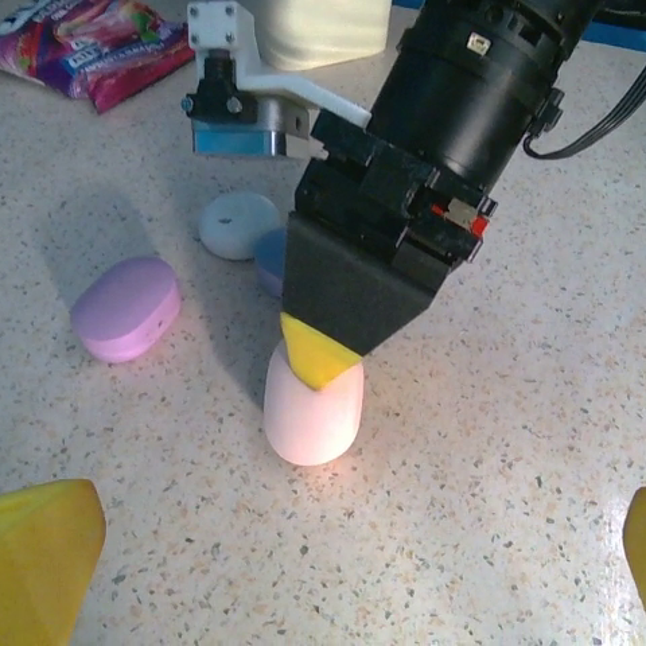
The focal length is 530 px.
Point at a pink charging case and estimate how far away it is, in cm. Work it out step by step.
Pixel: (127, 310)
Endpoints: (87, 349), (170, 267)
Size in the image = sqrt((170 - 87)^2 + (349 - 267)^2) = 117 px
True size ≈ 5.9 cm
Distance from the camera = focal length * true size / size in the image = 530 * 5.9 / 117 = 26.7 cm
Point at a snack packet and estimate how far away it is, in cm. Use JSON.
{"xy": [100, 50], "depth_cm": 40.5}
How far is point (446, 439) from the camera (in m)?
0.251
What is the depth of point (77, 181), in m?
0.357
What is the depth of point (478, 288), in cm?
31.1
